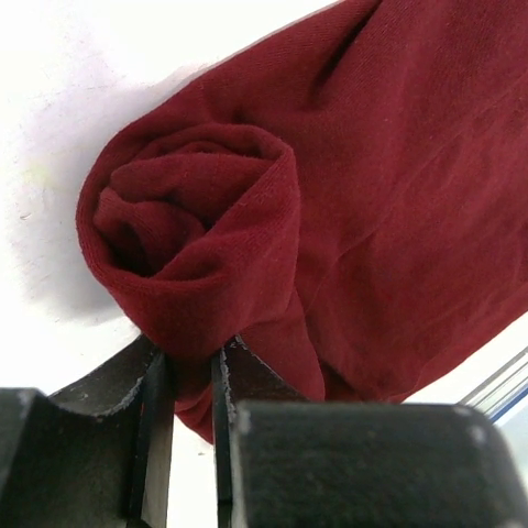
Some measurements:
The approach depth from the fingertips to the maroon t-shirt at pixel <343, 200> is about 1.5 in.
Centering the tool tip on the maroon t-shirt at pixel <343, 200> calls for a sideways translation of 2.1 in to the right.
